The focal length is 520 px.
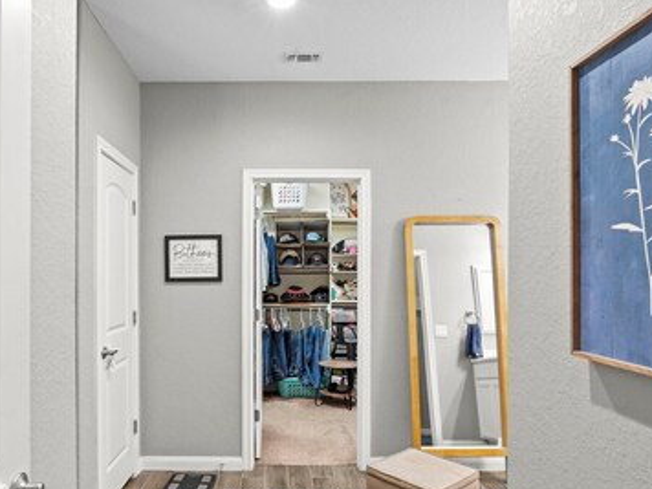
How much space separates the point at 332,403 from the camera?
17.9 feet

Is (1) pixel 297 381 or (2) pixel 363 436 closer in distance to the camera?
(2) pixel 363 436

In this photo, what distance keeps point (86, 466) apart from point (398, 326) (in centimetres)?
215

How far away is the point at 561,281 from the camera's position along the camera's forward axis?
1.31 m

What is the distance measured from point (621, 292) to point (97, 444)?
8.22 feet

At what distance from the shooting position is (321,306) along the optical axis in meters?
5.93

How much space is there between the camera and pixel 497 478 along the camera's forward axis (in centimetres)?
345

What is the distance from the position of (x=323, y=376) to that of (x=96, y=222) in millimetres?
3644

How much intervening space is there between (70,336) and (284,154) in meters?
2.40

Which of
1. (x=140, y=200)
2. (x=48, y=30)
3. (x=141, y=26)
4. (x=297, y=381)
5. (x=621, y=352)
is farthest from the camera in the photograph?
(x=297, y=381)

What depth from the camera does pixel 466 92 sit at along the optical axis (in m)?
3.80

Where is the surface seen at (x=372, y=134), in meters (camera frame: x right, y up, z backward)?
(0.30, 0.75, -3.71)

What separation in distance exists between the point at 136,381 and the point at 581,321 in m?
2.85

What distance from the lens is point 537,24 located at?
148 centimetres

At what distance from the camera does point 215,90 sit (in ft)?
11.8

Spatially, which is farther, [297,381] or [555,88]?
[297,381]

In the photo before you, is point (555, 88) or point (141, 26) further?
point (141, 26)

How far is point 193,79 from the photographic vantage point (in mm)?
3549

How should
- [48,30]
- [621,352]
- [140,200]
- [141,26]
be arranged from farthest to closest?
[140,200], [141,26], [48,30], [621,352]

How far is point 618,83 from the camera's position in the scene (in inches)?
43.5

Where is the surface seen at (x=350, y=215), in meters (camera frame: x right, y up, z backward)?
(0.24, 0.31, -5.90)

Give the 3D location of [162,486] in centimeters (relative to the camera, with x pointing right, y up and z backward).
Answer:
(-105, -155, -308)

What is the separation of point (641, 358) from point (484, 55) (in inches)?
108
